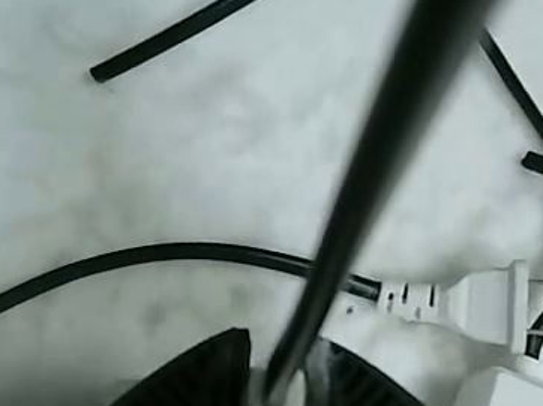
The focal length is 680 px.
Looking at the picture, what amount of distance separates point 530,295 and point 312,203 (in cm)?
6.7

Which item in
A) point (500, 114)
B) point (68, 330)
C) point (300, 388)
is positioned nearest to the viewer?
point (300, 388)

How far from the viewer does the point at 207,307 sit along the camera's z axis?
0.581 feet

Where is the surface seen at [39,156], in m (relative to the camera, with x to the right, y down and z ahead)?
(-0.063, -0.013, 0.190)

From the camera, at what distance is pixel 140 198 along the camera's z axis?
7.41 inches

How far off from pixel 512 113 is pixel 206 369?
143 mm

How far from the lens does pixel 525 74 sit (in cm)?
22.3

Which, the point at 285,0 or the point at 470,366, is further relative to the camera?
the point at 285,0

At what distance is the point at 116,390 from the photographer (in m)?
0.165

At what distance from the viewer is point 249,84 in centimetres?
20.9

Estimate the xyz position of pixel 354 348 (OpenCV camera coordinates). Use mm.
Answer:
(22, 38, 177)

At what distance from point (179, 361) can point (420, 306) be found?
0.273 feet

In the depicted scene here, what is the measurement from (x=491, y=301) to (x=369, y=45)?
0.091 m

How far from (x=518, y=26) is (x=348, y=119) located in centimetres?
7.2

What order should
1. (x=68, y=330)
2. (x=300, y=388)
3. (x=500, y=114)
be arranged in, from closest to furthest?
1. (x=300, y=388)
2. (x=68, y=330)
3. (x=500, y=114)

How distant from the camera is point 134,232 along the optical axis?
0.184 meters

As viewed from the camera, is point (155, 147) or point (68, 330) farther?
point (155, 147)

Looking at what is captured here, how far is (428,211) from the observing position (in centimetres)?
19.8

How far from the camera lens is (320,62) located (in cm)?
21.6

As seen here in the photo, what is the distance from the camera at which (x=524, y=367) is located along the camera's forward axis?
175 mm

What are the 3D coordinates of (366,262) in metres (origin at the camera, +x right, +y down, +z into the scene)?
(0.027, 0.017, 0.188)

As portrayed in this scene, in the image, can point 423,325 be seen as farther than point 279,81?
No

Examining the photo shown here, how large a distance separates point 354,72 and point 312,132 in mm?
26
